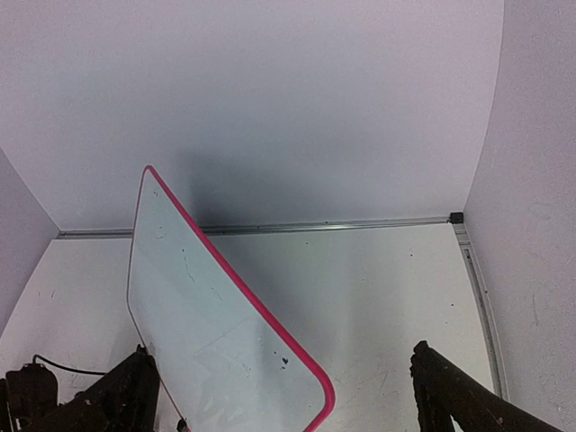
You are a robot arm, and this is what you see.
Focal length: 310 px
Judging from the image, how far is pixel [299, 180] from pixel [301, 381] (centimetres)? A rough figure will do. Format: JSON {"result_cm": 44}
Judging from the image, how far is pixel [526, 213] from pixel [151, 45] (centimetres)? A rough figure will do. Format: JSON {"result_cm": 63}
Judging from the image, how far is pixel [517, 16] from pixel [205, 412] (centimetres)? A rough figure will do. Format: JSON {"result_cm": 68}
